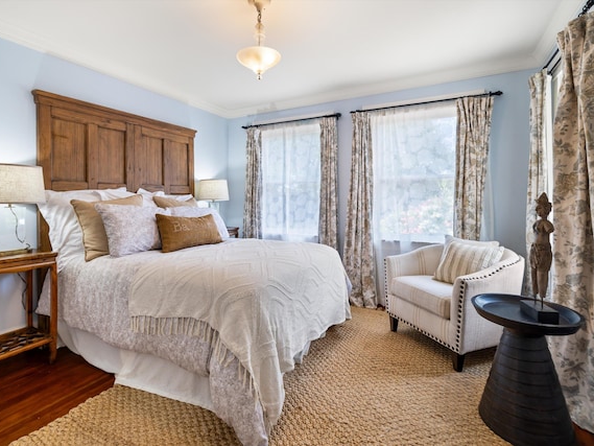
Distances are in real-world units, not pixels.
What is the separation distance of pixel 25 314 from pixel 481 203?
4191 millimetres

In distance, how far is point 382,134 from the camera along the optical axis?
371 centimetres

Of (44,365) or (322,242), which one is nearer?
(44,365)

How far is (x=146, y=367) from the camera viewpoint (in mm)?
1920

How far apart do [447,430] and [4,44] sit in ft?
12.8

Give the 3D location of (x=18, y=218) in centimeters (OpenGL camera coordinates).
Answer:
(-220, 3, -239)

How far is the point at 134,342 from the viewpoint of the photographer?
1.87 meters

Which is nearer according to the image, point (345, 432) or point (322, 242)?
point (345, 432)

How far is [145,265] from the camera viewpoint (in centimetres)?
193

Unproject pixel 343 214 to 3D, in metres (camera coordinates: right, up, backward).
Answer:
(0.58, 0.11, -3.98)

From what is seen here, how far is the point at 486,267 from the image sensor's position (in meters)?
2.45

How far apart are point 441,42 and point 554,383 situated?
261 centimetres

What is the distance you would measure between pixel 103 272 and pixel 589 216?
2.87 m

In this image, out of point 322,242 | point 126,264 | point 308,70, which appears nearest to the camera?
point 126,264

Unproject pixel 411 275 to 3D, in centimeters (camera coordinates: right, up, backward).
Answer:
(106, -49, -297)

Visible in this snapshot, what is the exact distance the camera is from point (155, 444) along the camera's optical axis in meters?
1.47

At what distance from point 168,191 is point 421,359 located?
10.3 ft

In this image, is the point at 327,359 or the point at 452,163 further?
the point at 452,163

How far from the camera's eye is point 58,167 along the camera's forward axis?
263 centimetres

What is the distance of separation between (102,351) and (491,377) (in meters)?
2.43

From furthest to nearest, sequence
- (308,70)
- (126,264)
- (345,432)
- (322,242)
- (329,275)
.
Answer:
(322,242), (308,70), (329,275), (126,264), (345,432)

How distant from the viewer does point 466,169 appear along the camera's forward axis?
323 centimetres

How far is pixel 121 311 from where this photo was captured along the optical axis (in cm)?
193
